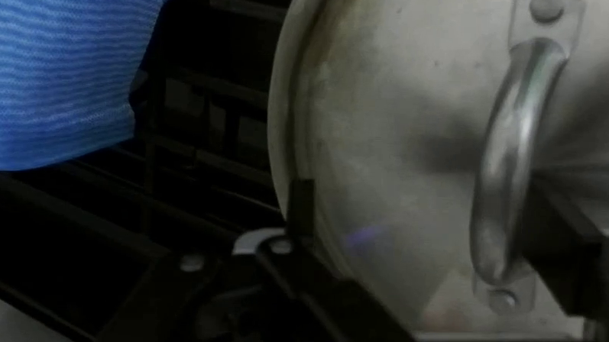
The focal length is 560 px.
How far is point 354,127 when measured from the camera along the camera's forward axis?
0.211 meters

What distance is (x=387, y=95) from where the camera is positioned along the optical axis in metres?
0.200

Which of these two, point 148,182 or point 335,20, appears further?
point 148,182

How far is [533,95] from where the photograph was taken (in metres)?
0.146

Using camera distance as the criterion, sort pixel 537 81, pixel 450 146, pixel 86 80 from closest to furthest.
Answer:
pixel 537 81 < pixel 450 146 < pixel 86 80

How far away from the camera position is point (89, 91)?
346 millimetres

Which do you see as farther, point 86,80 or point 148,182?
point 148,182

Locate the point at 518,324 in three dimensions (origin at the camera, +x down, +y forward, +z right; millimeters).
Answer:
(51, 188, 72)

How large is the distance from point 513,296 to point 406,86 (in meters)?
0.079

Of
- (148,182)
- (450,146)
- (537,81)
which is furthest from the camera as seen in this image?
(148,182)

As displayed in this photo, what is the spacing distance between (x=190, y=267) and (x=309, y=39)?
0.122 meters

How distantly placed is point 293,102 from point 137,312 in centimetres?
12.9

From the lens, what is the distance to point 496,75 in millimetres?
172

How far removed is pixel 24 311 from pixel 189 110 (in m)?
0.189

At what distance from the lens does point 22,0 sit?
11.54 inches

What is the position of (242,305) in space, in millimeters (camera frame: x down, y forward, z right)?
(28, 117, -13)

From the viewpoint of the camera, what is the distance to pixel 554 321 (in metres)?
0.184

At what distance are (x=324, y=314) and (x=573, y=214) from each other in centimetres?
7.8

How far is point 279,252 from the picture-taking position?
0.397 ft

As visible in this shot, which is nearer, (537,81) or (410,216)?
(537,81)

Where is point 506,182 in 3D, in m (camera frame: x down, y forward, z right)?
(0.003, 0.149, 0.054)

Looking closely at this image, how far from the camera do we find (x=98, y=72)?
1.112 ft

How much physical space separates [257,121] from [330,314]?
0.940 ft
